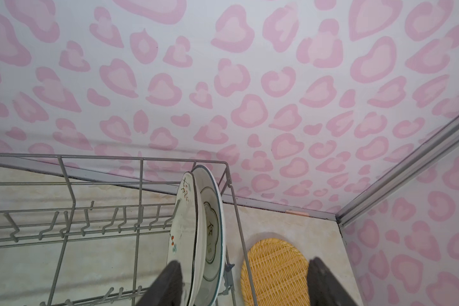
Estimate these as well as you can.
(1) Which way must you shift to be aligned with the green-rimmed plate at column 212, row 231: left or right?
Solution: left
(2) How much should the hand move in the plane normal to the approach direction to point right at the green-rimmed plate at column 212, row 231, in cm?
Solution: 3.7 centimeters left, 12.6 centimeters down
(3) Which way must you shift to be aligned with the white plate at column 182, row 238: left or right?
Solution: left
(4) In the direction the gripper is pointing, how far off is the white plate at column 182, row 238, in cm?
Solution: 19.9 centimeters
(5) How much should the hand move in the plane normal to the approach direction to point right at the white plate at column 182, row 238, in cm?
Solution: 9.8 centimeters left, 20.1 centimeters down
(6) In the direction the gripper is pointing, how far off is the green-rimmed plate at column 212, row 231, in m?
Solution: 0.141 meters
